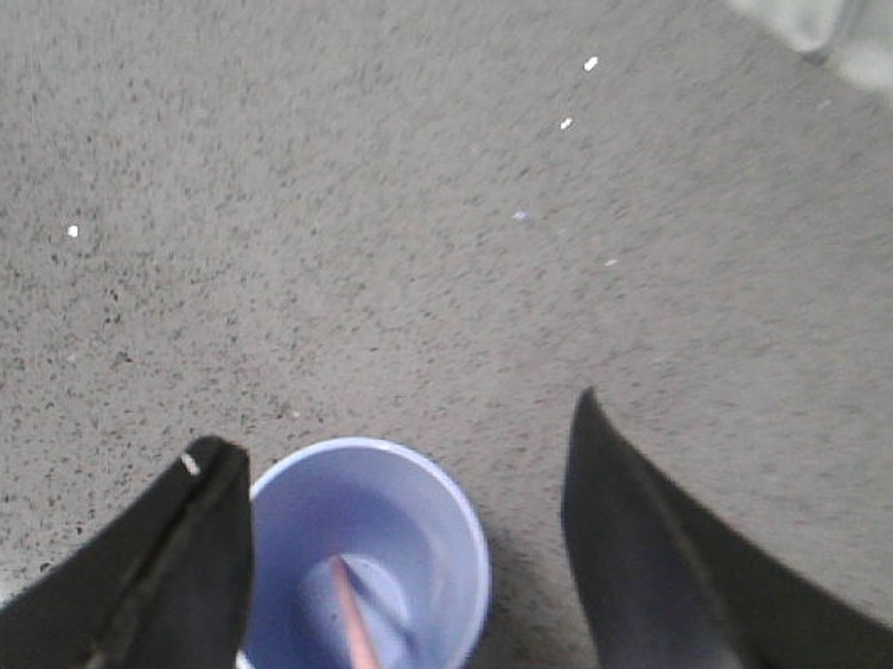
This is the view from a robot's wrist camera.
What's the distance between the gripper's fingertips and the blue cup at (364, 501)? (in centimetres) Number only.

18.4

